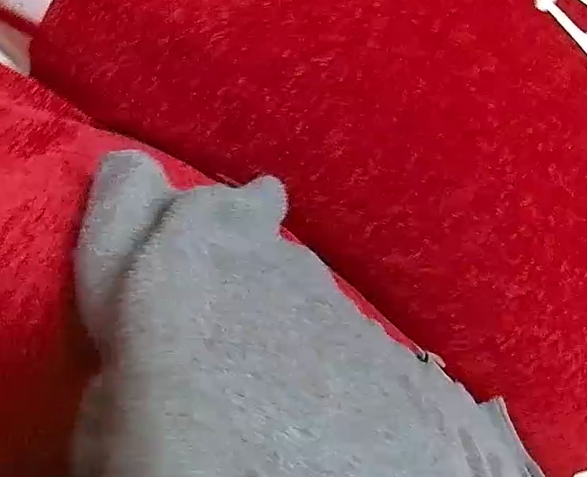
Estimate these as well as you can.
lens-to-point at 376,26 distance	12.4 inches.
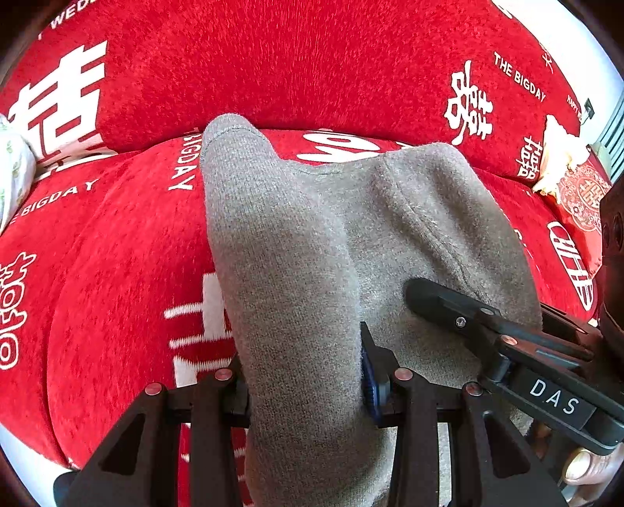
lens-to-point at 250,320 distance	3.4 inches.
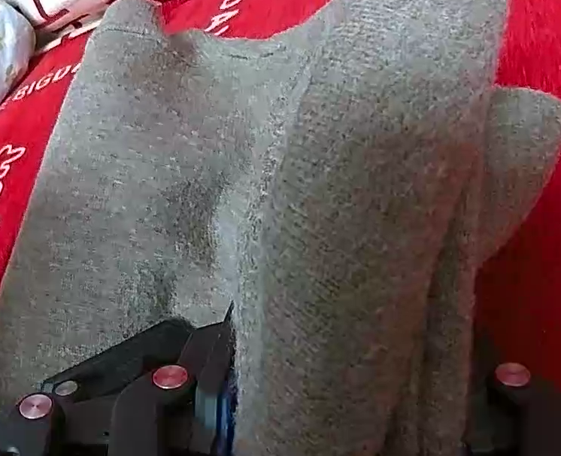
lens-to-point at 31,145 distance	18.4 inches.
